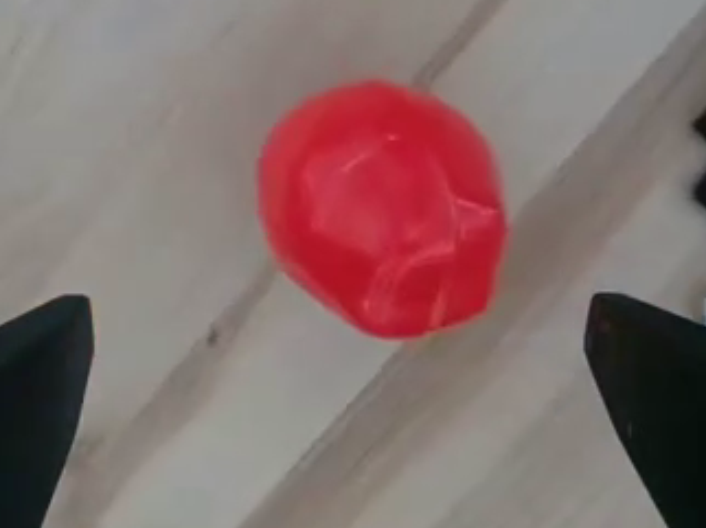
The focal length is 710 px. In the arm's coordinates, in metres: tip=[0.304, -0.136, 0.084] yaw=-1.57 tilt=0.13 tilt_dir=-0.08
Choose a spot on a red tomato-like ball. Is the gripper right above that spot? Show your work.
Red tomato-like ball: pixel (386, 224)
Where the gripper would land: (327, 251)
Gap right in the picture ≈ 0.013 m
Gap up in the picture ≈ 0.007 m
Picture right, in the arm's axes = (cos(yaw), sin(yaw)) = (cos(-1.57), sin(-1.57)) = (0.001, -1.000)
Picture up, in the arm's axes = (-sin(yaw), cos(yaw)) = (1.000, 0.001)
Move = gap right × picture right + gap up × picture up = 0.013 × (0.001, -1.000) + 0.007 × (1.000, 0.001) = (0.007, -0.013) m
New position = tip + move = (0.304, -0.136) + (0.007, -0.013) = (0.311, -0.149) m
Distance to move = √(0.007² + (-0.013)²) = 0.015 m
Lined up (within 0.02 m)? 0.015 < 0.02, so yes
